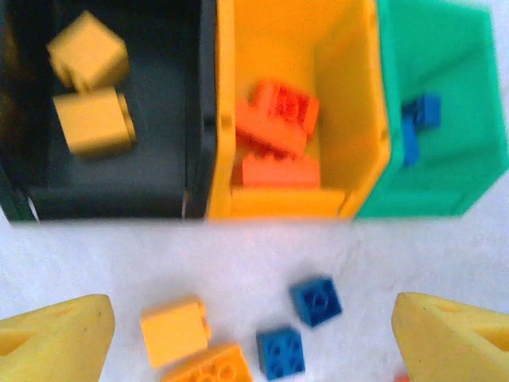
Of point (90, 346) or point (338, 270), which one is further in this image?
point (338, 270)

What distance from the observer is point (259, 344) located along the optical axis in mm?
247

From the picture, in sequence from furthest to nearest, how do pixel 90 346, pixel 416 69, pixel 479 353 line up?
pixel 416 69, pixel 90 346, pixel 479 353

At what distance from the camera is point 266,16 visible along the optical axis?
25.6 centimetres

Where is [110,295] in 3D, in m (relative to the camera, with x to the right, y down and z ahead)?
(-0.103, 0.076, 0.227)

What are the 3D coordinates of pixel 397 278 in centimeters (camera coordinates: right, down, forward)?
(14.3, 8.3, 30.0)

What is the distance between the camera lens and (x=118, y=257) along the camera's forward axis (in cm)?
23.2

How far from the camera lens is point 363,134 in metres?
0.23

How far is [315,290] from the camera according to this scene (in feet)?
0.83

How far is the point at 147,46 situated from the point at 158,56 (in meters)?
0.01

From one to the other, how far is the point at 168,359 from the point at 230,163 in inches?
5.33

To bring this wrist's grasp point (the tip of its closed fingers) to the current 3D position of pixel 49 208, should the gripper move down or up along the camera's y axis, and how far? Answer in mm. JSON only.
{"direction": "up", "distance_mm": 25}

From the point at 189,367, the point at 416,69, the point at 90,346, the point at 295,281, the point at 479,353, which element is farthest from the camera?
the point at 416,69

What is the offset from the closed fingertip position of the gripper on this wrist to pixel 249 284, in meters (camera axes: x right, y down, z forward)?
(-0.001, 0.041, 0.165)

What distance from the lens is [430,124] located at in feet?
0.96

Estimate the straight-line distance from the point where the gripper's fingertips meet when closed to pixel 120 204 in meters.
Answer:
0.14

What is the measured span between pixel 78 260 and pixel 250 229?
132 mm

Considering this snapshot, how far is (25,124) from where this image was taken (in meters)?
0.19

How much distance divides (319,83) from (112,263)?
235 mm

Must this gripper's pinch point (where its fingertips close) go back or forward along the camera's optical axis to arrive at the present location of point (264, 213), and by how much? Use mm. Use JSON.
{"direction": "forward", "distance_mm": 136}

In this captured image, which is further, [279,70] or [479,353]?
[279,70]

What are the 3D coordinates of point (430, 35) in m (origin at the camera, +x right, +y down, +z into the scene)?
(0.164, -0.143, 0.282)

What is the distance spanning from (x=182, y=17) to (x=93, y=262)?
0.20 metres

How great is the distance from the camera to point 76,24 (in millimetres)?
242

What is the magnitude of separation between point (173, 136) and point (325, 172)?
0.14 meters

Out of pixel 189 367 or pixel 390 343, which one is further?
pixel 390 343

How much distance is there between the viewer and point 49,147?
225mm
